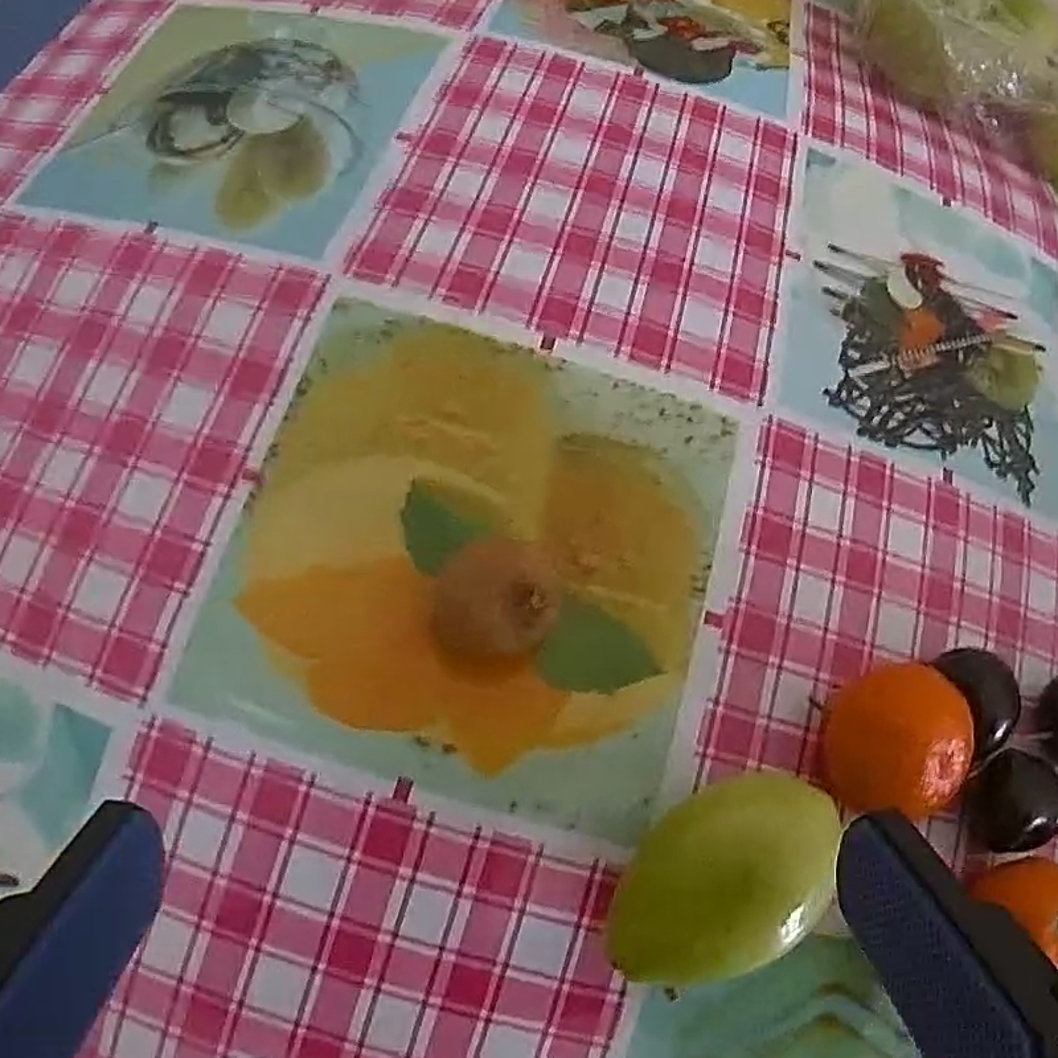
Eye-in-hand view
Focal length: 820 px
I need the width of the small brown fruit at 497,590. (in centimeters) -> 2.5 cm
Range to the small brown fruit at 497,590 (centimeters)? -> Around 16.4 cm.
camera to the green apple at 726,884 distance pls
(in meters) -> That's 0.139 m.
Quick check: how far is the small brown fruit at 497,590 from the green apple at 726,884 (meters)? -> Around 0.073 m, point to point.
